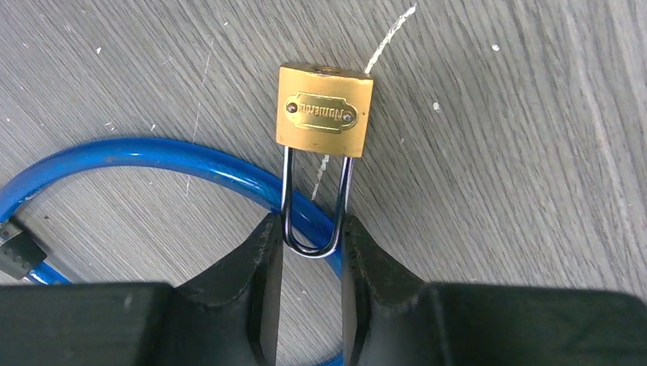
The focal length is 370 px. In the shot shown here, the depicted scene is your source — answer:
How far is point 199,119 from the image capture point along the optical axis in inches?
5.66

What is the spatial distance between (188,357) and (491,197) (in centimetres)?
11.3

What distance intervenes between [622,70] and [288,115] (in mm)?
94

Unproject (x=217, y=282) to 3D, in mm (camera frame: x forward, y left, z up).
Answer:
(79, 23, -21)

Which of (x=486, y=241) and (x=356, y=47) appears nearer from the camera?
(x=356, y=47)

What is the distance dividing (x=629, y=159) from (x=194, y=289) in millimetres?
127

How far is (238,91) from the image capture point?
0.13 meters

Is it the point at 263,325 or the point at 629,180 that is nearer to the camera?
the point at 263,325

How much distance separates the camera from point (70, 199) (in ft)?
0.64

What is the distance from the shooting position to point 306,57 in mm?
119

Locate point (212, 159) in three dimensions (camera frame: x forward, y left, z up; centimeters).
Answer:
(14.4, 4.4, 0.9)

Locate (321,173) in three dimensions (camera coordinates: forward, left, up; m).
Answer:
(0.143, 0.001, 0.004)

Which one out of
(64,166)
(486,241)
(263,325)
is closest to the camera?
(263,325)

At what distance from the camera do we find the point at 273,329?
117mm

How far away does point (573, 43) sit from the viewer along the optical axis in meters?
0.10

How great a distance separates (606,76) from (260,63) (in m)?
0.10

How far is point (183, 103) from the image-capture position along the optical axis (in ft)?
0.46

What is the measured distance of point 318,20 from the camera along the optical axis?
0.369 feet

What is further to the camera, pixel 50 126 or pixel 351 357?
pixel 50 126

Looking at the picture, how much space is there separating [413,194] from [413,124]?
0.03 meters

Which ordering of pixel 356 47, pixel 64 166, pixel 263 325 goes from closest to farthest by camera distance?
pixel 263 325, pixel 356 47, pixel 64 166

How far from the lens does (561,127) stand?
11.1 centimetres
